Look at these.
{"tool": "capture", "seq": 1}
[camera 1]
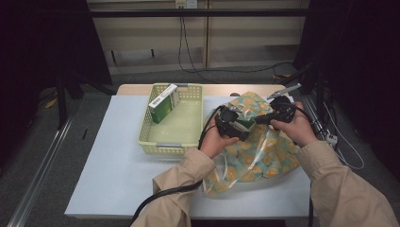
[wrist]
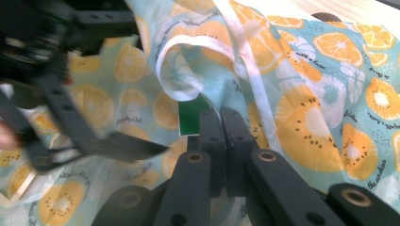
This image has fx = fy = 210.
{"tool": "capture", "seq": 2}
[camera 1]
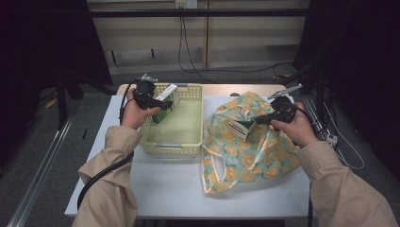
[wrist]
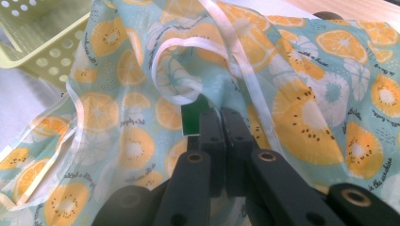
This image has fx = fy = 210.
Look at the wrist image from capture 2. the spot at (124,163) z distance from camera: 21.3 centimeters
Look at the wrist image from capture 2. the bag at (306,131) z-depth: 15.7 centimeters
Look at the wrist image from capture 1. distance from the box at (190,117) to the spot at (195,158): 6.7 centimeters
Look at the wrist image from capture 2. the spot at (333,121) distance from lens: 19.0 centimeters
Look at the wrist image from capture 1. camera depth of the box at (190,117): 13.8 centimeters
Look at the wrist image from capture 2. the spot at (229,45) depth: 14.5 centimeters
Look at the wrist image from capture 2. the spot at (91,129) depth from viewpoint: 21.2 centimeters
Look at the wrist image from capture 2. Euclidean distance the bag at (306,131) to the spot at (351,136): 7.2 centimeters
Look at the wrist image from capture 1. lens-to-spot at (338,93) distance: 19.3 centimeters
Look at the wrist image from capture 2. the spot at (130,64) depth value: 22.9 centimeters
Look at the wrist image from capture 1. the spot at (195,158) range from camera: 7.3 centimeters
